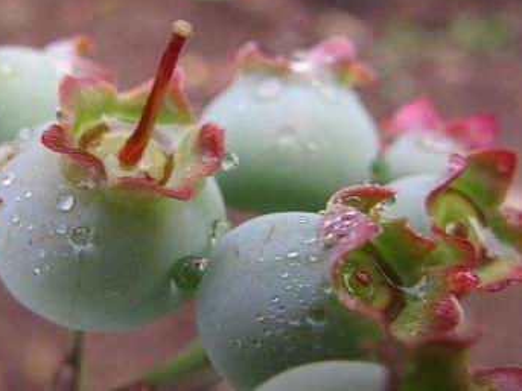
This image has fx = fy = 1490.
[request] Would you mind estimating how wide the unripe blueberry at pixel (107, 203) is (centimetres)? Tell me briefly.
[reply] Around 1.0 cm, I'd say.
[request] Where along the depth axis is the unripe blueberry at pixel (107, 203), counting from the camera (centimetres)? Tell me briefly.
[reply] Maybe 6.6 cm.
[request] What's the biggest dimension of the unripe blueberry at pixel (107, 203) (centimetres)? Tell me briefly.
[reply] It measures roughly 1.5 cm.
